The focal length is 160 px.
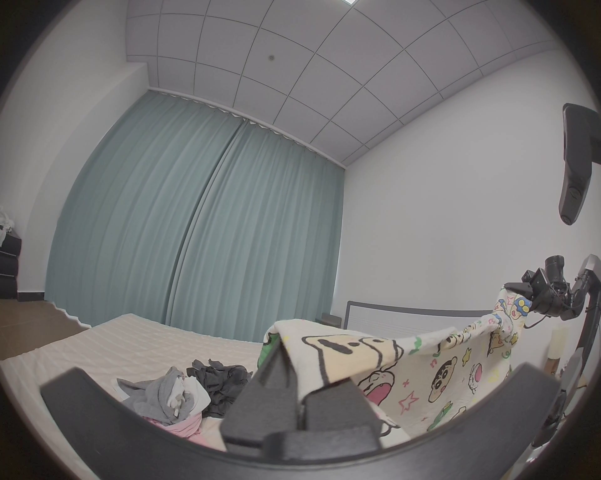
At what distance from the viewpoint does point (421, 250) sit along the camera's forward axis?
1139mm

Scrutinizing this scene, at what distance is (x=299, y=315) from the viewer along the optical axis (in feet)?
5.554

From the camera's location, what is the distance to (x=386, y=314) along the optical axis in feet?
4.008

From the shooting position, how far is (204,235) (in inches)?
54.46

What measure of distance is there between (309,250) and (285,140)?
5.270ft

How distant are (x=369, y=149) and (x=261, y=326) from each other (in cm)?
269.4

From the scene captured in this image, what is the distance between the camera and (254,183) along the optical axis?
5.716ft

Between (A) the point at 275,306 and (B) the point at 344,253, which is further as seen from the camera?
(B) the point at 344,253

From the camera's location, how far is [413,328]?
0.956 metres

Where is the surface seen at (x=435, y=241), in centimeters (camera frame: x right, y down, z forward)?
(107.0, 1.5, 104.0)

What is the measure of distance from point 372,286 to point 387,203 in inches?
35.33

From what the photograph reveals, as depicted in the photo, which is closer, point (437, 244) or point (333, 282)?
point (437, 244)

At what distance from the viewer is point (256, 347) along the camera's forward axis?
106.5 centimetres

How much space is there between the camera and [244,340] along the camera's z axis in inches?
53.37

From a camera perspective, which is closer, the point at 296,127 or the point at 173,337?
the point at 173,337

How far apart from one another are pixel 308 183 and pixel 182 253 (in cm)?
170.4

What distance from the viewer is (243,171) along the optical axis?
170.5 cm

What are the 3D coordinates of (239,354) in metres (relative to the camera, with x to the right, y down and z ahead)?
(-0.393, 0.748, 0.884)

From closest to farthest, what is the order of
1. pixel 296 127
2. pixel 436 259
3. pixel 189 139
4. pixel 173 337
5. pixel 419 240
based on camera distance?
pixel 173 337
pixel 436 259
pixel 419 240
pixel 189 139
pixel 296 127

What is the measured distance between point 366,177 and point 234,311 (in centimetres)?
224.3

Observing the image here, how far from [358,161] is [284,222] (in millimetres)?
1560

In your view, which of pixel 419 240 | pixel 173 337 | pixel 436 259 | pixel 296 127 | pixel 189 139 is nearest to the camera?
pixel 173 337

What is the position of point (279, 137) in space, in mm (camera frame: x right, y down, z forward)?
(-280, -1458, 2075)
